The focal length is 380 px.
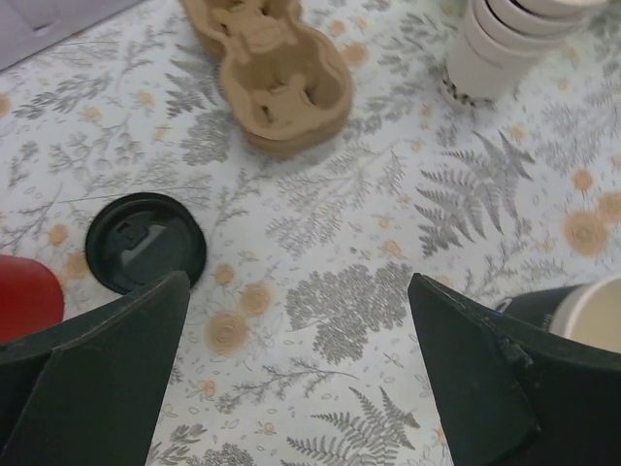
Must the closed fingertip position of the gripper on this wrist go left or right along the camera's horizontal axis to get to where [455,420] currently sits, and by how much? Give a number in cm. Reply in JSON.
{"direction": "right", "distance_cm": 4.5}

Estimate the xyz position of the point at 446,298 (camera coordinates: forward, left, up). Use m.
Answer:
(0.115, -0.044, -0.019)

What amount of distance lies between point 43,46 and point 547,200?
0.57m

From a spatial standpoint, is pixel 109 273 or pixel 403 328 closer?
pixel 109 273

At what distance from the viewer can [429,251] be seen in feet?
1.22

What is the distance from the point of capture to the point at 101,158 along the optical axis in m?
0.39

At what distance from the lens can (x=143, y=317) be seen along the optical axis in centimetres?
10.9

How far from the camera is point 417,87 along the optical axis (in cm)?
40.6

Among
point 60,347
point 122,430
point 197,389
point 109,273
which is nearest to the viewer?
point 60,347

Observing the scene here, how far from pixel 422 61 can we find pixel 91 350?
432mm

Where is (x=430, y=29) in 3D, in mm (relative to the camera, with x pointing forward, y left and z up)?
(419, -142, 230)

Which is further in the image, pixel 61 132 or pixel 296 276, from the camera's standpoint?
pixel 61 132

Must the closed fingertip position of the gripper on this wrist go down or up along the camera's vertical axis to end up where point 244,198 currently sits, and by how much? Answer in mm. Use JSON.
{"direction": "up", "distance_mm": 56}

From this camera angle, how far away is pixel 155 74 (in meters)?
0.41

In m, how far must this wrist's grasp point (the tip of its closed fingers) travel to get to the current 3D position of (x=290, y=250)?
0.22

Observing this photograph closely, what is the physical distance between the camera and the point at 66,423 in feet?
0.24

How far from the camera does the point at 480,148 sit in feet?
1.29

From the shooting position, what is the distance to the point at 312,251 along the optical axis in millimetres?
373

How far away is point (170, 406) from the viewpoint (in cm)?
34.7

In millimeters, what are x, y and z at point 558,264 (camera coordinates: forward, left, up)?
(369, -251, -27)

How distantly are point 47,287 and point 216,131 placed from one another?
220 millimetres

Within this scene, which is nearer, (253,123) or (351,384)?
(253,123)

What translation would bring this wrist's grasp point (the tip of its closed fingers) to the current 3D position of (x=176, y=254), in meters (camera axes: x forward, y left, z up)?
(0.185, 0.110, 0.002)

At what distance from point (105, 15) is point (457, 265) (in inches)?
18.67

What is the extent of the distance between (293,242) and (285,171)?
0.242 feet

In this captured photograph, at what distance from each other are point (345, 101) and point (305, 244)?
0.14 m

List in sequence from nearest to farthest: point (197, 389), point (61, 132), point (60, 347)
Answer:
point (60, 347)
point (197, 389)
point (61, 132)
